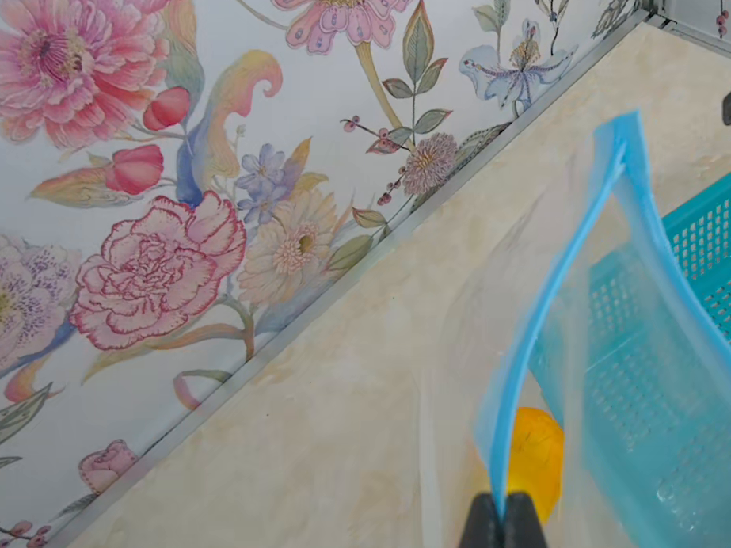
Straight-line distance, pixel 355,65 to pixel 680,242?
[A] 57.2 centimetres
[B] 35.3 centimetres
[B]
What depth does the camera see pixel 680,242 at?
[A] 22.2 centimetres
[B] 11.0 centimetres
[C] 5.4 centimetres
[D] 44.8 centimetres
[D]
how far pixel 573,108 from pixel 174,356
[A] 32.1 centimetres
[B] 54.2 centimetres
[B]
